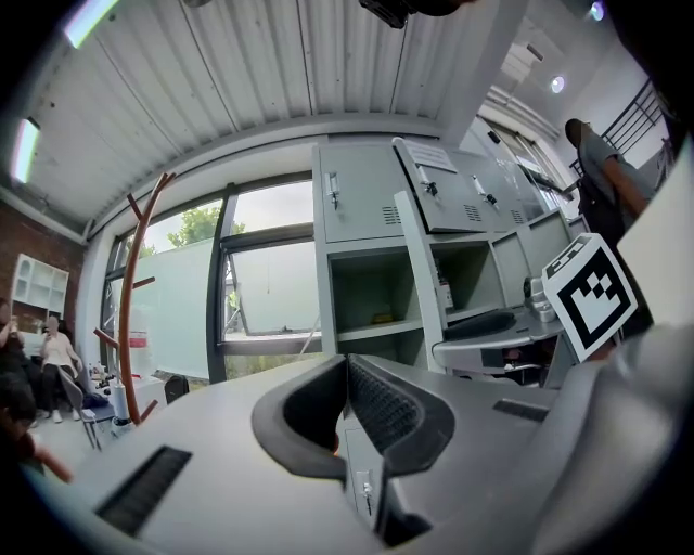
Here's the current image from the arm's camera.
direct distance the surface at [211, 275]–the surface at [324, 155] = 1275 mm.
the surface at [211, 275] camera depth = 1135 mm.
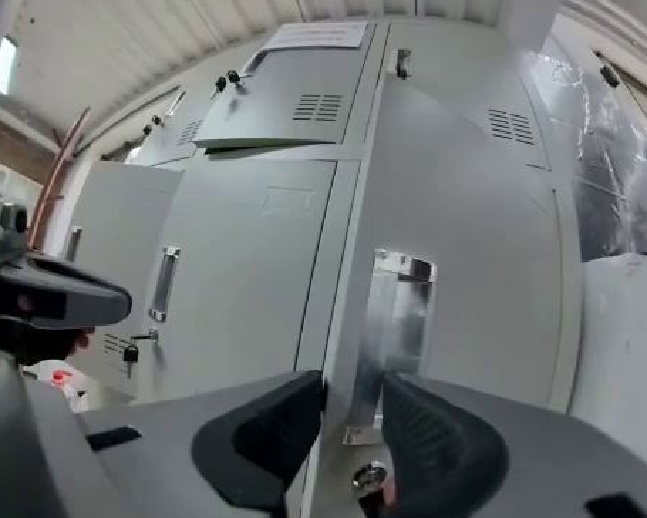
direct distance the surface at [296, 165]–the surface at [512, 123] = 323 mm.
the surface at [285, 308] camera depth = 238 mm.
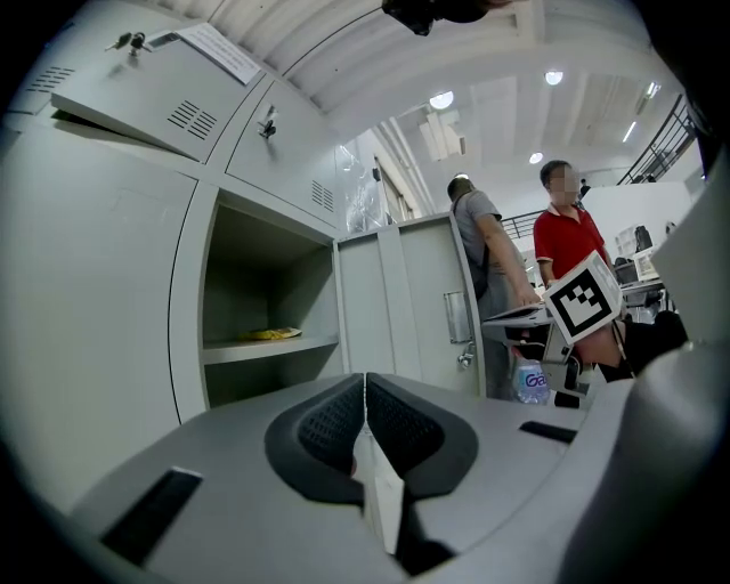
direct distance the surface at [407, 197]–the surface at [403, 269] = 6023 mm.
the surface at [282, 275] camera depth = 555 mm.
